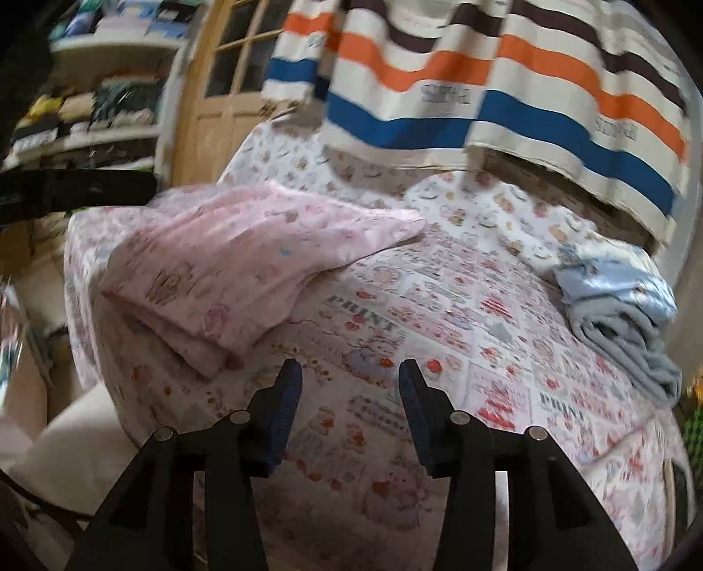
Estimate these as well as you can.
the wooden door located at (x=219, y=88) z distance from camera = 32.7 inches
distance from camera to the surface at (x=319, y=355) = 6.1 inches
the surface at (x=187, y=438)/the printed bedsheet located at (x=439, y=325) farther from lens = the printed bedsheet located at (x=439, y=325)
